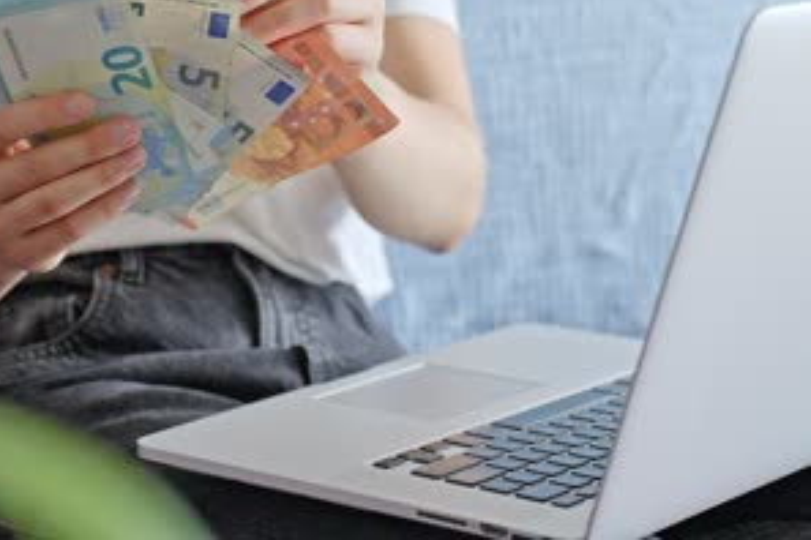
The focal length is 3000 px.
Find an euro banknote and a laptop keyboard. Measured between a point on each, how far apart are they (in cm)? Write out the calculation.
Euro banknote: at (94, 69), depth ≈ 130.1 cm
Laptop keyboard: at (528, 451), depth ≈ 130.1 cm
Gap in the image plane ≈ 25.1 cm
Depth gap = 130.1 − 130.1 = 0.0 cm
Total distance = √(gap in the image plane² + depth gap²) = √(25.1² + 0.0²) = 25.1 cm
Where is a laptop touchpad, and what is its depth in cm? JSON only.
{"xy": [430, 391], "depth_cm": 143.1}
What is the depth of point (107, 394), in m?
1.403
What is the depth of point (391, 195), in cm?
152.9
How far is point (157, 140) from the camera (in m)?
1.335
